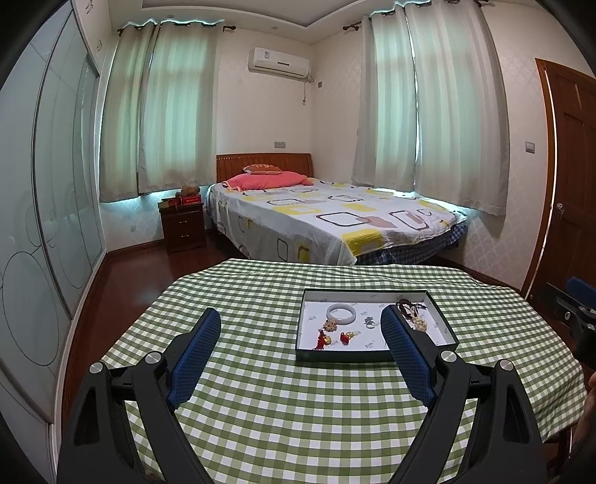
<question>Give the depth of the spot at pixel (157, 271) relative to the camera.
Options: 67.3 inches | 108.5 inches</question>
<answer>67.3 inches</answer>
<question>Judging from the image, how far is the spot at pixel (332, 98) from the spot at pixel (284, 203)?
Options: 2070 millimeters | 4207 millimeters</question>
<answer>2070 millimeters</answer>
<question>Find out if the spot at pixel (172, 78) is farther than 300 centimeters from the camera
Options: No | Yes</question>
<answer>No</answer>
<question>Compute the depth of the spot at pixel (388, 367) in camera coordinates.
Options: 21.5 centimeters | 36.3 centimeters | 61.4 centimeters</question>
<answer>36.3 centimeters</answer>
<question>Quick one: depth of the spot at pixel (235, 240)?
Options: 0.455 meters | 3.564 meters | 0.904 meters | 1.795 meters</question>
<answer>1.795 meters</answer>
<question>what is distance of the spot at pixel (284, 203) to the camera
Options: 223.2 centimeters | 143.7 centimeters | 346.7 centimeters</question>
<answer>143.7 centimeters</answer>
